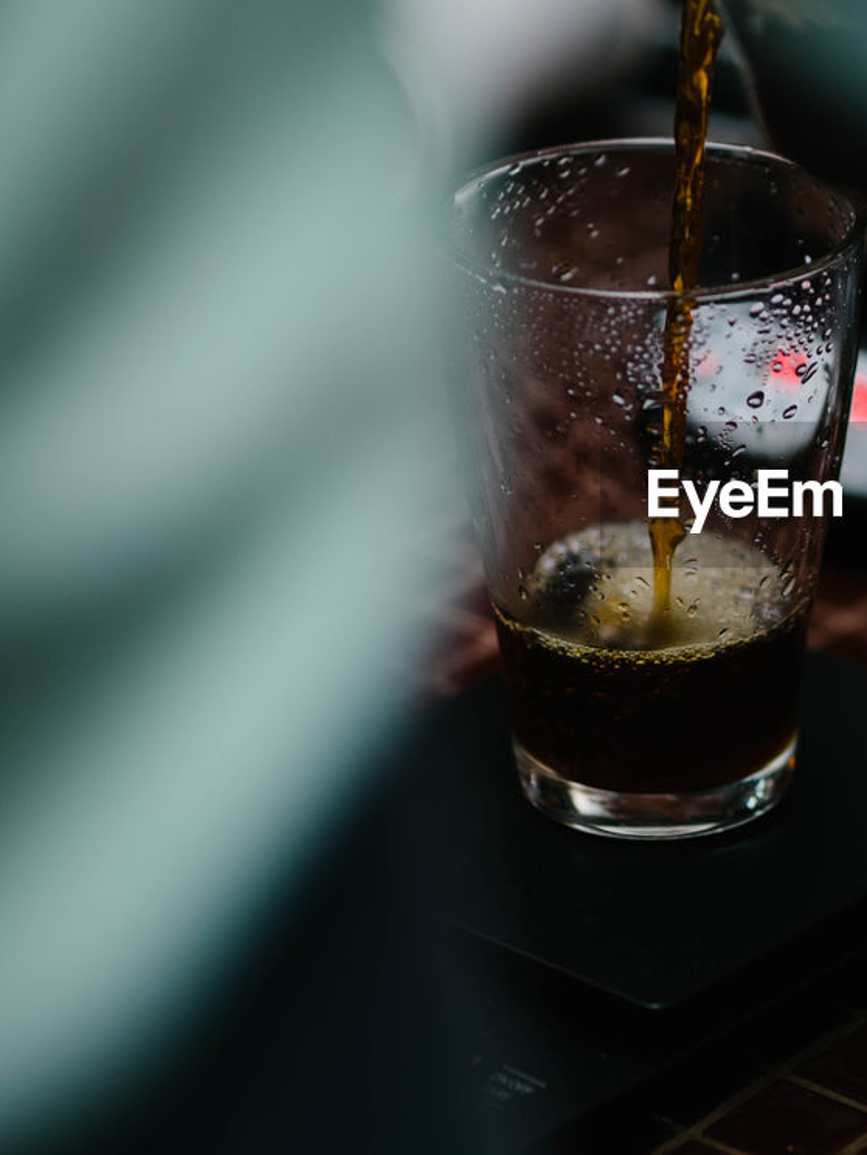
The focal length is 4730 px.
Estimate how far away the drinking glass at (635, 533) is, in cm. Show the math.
Endpoints: (656, 140), (705, 836)
True span ≈ 14.0 cm
Span in the image = √((705 - 656)² + (836 - 140)²) = 698 px
Distance from the camera = focal length · true span / span in the image = 4730 · 14.0 / 698 = 94.9 cm
